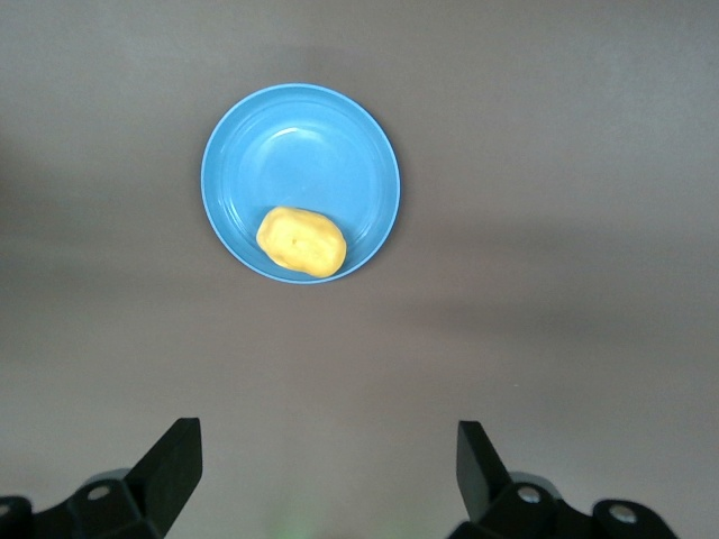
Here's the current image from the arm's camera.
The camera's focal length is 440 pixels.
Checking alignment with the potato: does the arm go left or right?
left
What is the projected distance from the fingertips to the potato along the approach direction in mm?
264 mm
